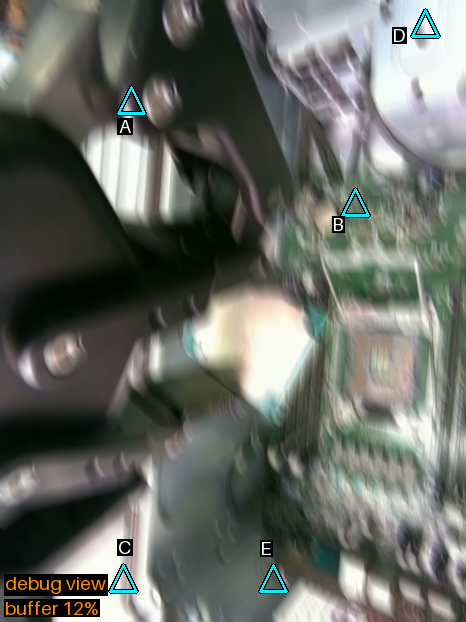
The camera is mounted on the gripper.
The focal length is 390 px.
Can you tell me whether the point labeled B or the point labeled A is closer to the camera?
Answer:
The point labeled A.
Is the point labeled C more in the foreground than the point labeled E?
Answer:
Yes.
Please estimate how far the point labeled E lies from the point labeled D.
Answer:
0.359 m.
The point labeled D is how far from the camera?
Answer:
0.201 m.
